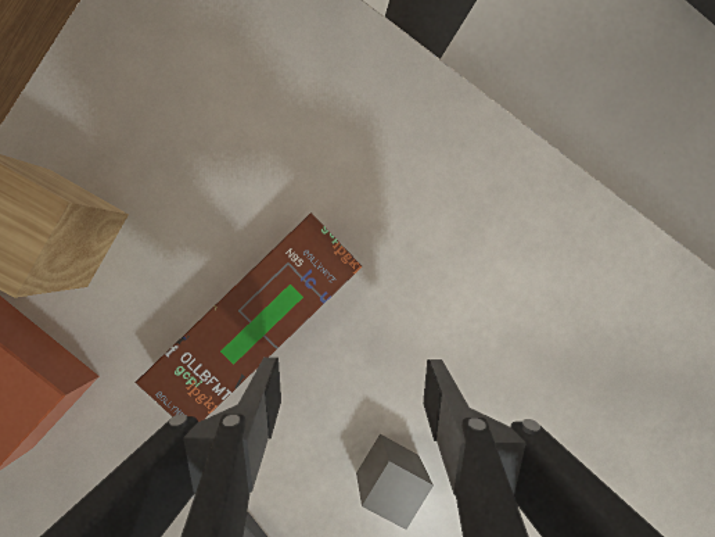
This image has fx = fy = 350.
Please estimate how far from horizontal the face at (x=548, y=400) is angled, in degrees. 0°
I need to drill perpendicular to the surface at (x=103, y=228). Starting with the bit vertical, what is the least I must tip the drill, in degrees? 90°
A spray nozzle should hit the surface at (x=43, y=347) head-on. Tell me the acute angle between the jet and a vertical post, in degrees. 90°
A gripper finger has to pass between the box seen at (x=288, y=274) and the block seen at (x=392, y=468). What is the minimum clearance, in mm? 75 millimeters
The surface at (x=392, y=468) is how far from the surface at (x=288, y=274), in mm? 104 millimeters
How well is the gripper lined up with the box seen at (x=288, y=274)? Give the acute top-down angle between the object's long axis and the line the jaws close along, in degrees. 44°
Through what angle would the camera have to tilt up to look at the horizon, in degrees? 83°
